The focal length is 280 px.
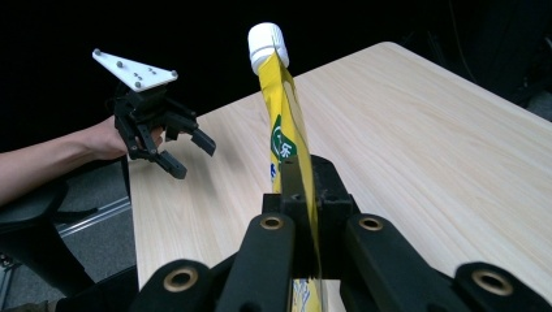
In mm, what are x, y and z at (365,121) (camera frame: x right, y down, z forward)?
(149, -57, 471)

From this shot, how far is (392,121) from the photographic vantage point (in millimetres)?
460

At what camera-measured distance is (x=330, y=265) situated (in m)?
0.080

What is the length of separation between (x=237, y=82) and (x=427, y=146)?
2.628 feet

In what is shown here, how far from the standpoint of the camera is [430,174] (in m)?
0.379

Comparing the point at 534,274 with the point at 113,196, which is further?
the point at 113,196

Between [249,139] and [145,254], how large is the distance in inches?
9.32

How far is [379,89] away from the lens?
1.714 ft

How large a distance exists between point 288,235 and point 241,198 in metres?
0.353

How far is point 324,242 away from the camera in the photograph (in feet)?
0.256

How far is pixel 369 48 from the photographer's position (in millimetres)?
625

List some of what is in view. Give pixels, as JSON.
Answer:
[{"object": "pouch", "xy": [284, 124]}]

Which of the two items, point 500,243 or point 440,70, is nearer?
point 500,243

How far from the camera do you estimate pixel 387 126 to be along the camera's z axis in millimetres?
454

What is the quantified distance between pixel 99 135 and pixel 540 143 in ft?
2.020

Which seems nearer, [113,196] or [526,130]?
[526,130]

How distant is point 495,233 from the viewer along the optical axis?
1.026 feet

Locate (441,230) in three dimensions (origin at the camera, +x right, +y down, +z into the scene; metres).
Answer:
(0.192, 0.087, 0.325)
